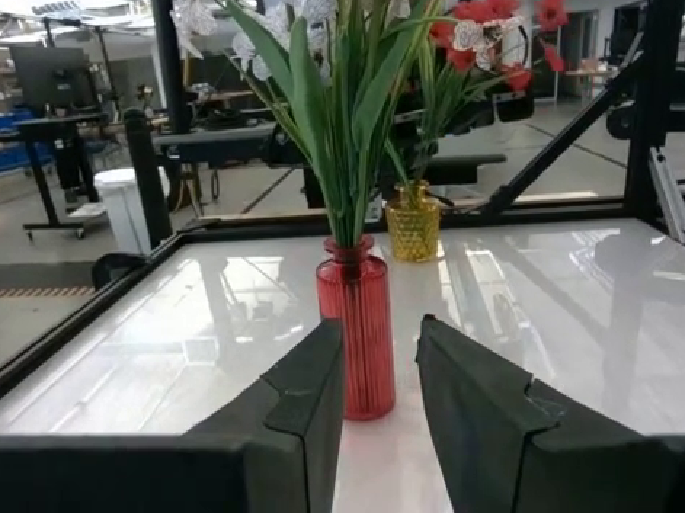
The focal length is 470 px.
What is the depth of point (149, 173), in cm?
275.3
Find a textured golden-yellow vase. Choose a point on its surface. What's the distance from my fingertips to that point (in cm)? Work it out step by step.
Where the fingertips would meet: pixel (383, 338), depth ≈ 11.0 cm
Textured golden-yellow vase: pixel (413, 231), depth ≈ 60.7 cm
Forward = object depth - fingertip depth = 60.7 - 11.0 = 49.7 cm
Right of the fingertips ≈ 8.5 cm
Down from the fingertips ≈ -5.0 cm
Total distance = √(forward² + right² + down²) = √(49.7² + 8.5² + (-5.0)²) = 50.7 cm
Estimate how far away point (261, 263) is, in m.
0.68
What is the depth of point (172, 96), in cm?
111.7
